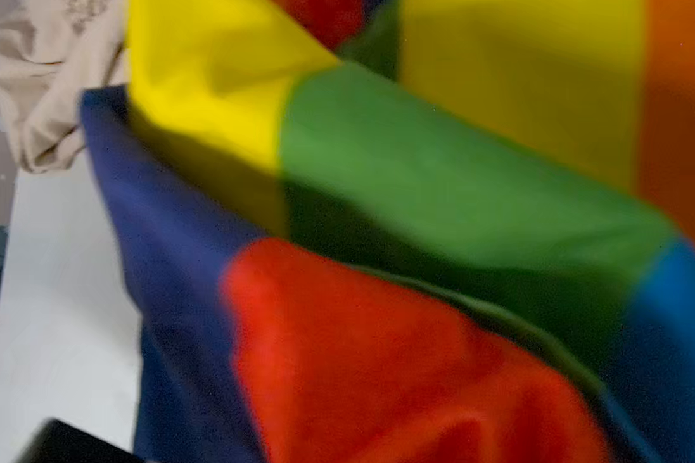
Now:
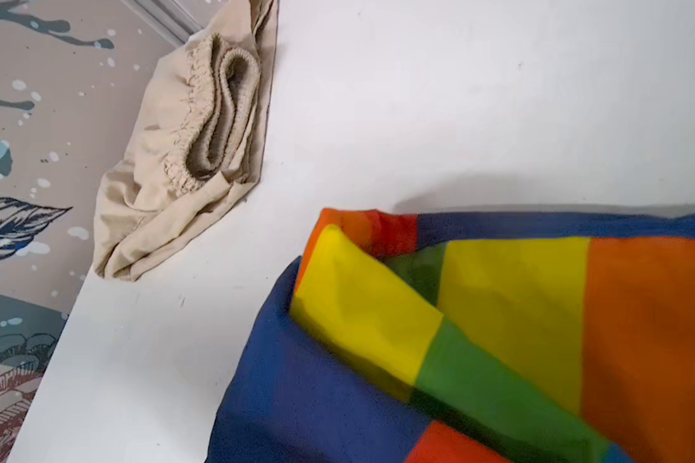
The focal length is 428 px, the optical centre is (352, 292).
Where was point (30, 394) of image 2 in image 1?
out of view
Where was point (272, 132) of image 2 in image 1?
out of view
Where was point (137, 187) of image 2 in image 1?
[32, 31]
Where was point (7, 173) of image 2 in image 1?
out of view
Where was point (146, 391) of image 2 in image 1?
[104, 302]
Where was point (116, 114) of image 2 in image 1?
out of view
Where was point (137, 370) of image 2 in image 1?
[89, 278]
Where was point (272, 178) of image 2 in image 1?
out of view
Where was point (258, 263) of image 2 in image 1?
hidden
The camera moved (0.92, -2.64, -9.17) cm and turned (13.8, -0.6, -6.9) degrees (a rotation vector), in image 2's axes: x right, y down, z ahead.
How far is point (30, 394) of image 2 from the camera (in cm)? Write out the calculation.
Same point in image 1: out of view, so can't triangulate
Depth by eye ≈ 62.7 cm
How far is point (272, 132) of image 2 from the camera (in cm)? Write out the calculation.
Same point in image 1: out of view, so can't triangulate
Depth by eye ≈ 40.8 cm
